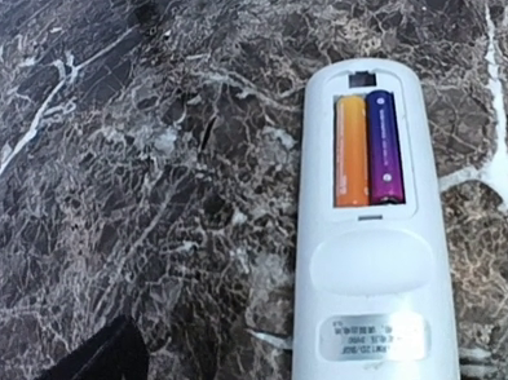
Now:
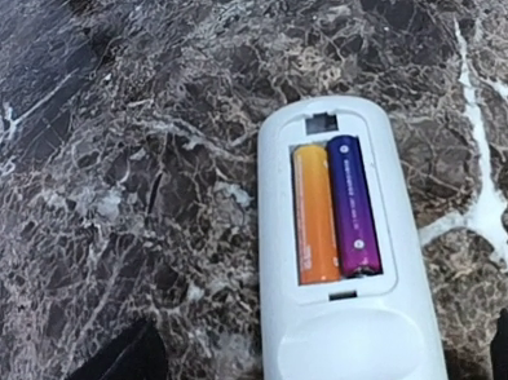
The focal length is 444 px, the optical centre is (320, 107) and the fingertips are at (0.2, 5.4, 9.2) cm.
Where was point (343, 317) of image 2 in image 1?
[369, 235]
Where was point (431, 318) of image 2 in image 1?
[443, 247]
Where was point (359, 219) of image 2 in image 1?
[389, 157]
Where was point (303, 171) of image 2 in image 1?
[344, 116]
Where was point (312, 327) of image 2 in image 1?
[341, 241]
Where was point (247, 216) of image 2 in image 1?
[290, 156]
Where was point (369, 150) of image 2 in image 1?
[401, 104]
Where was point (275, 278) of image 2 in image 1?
[314, 201]
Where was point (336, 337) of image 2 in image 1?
[362, 251]
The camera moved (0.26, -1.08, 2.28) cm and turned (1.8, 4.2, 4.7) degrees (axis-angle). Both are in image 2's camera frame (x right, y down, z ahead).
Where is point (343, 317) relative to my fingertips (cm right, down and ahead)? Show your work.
Same point in image 1: (369, 235)
Lens distortion: too large to triangulate
Estimated depth ≈ 9.5 cm
Right of the camera ≈ 0.5 cm
Down from the camera ≈ 4.9 cm
Offset = (right, down, depth) − fingertips = (0.5, 4.9, 9.5) − (0.2, 5.4, 9.2) = (0.3, -0.5, 0.3) cm
Would closing now pinch that exact spot? yes
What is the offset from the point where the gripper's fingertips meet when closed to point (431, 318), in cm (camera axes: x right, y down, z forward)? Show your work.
Same point in image 1: (443, 247)
Lens distortion: too large to triangulate
Estimated depth ≈ 9.5 cm
Right of the camera ≈ 2.6 cm
Down from the camera ≈ 5.0 cm
Offset = (right, down, depth) − fingertips = (2.6, 5.0, 9.5) − (0.2, 5.4, 9.2) = (2.4, -0.4, 0.3) cm
Would closing now pinch that exact spot? maybe
